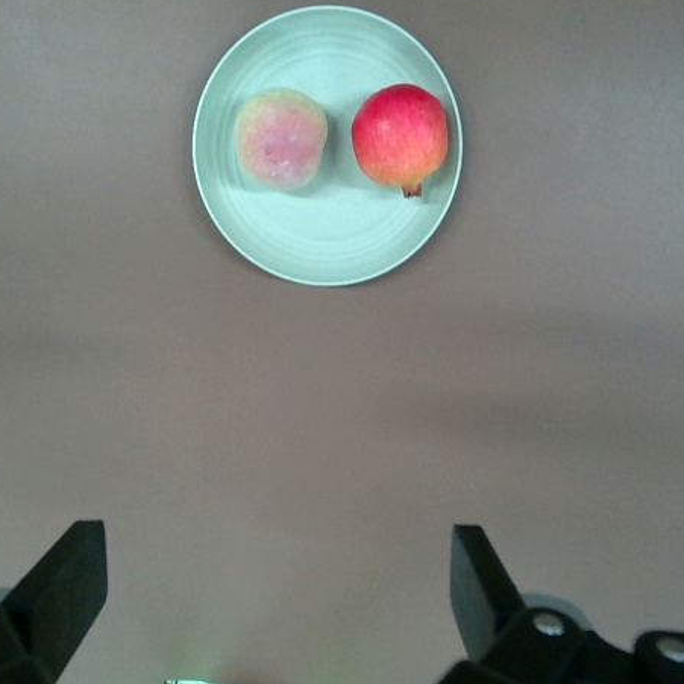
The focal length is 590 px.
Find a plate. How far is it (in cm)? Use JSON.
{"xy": [343, 229], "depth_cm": 52.4}
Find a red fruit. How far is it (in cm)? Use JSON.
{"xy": [401, 140], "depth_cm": 43.6}
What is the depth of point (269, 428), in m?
0.580
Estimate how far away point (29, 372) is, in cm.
57.6
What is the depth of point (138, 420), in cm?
58.4
